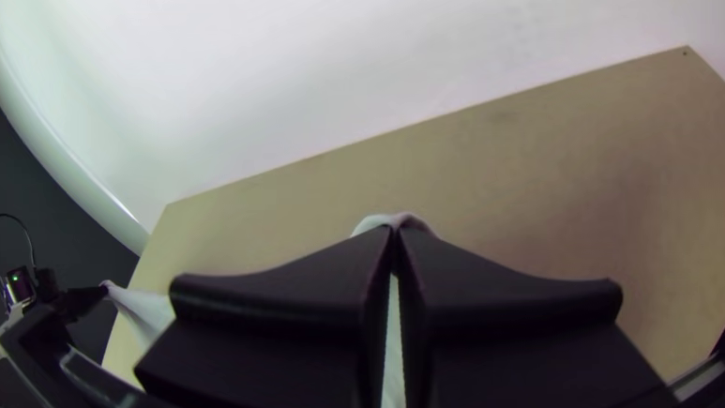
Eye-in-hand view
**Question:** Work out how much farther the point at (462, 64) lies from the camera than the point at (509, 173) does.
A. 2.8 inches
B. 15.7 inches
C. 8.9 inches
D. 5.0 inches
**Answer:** A

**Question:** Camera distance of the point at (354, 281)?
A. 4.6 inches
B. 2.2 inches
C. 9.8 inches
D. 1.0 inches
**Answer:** B

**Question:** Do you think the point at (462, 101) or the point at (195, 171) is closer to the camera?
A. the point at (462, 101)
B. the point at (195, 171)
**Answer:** A

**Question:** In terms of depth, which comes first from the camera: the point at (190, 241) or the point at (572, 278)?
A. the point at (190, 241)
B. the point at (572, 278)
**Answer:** B

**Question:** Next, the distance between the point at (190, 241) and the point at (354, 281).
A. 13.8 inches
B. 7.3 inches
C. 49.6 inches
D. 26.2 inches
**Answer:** D

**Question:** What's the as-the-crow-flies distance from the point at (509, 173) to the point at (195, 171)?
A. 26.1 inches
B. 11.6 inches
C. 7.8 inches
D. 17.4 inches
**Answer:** A

